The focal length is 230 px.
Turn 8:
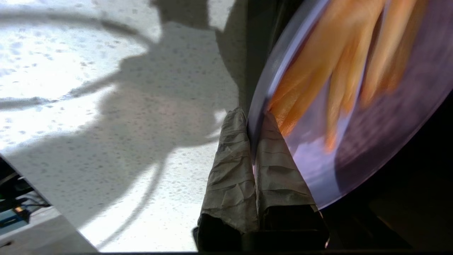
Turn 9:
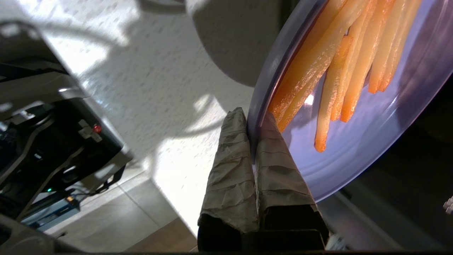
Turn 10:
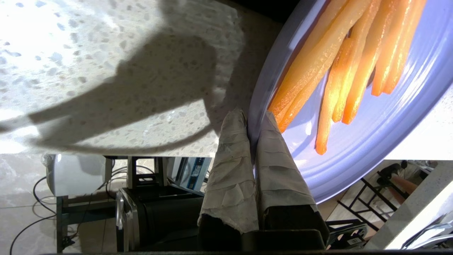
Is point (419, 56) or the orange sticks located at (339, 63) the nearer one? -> The orange sticks located at (339, 63)
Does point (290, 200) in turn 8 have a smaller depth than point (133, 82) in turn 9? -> Yes
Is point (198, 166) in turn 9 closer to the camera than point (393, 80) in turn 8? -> No
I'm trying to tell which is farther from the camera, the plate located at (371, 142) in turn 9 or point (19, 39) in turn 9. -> Point (19, 39) in turn 9
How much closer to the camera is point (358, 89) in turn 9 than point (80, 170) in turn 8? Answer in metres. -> 0.04 metres
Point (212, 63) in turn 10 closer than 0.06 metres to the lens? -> No
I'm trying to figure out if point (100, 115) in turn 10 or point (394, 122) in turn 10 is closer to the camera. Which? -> Point (100, 115) in turn 10
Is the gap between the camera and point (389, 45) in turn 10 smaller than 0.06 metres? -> No
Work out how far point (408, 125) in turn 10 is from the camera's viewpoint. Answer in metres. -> 0.21 metres
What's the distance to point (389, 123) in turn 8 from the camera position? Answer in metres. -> 0.21 metres
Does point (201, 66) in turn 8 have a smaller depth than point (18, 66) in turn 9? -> Yes
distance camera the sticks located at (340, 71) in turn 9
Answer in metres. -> 0.14 metres
